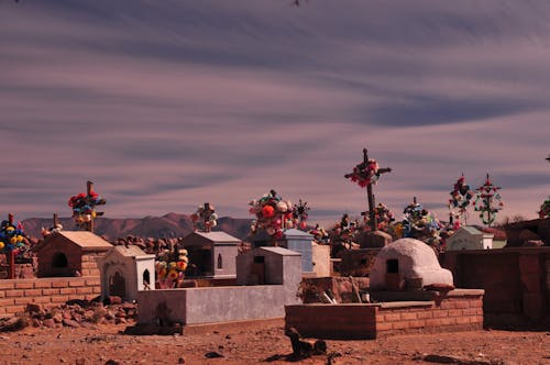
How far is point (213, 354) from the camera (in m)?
14.72
